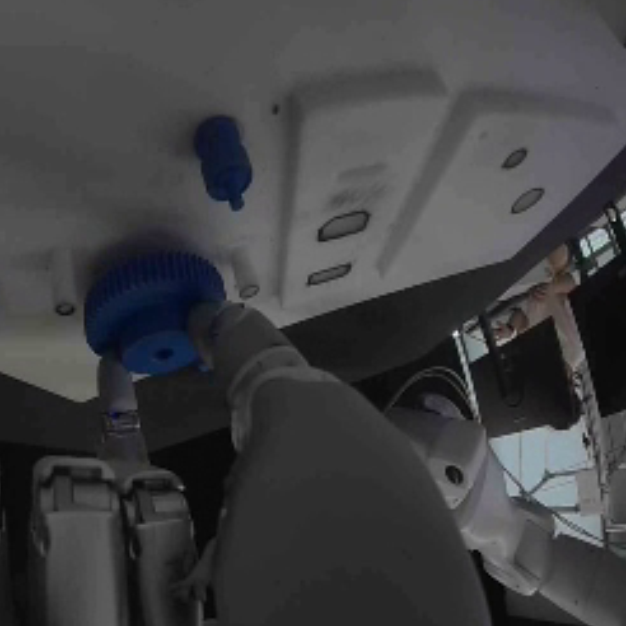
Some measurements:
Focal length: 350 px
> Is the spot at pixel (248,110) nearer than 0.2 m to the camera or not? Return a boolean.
True
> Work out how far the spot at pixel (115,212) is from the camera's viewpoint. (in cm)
10.0 cm.
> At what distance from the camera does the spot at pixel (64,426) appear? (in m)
0.249 m.
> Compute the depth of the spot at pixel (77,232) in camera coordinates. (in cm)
9.6 cm.
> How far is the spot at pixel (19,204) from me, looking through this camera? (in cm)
7.4 cm.
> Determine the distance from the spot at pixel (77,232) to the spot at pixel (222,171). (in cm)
5.3 cm.
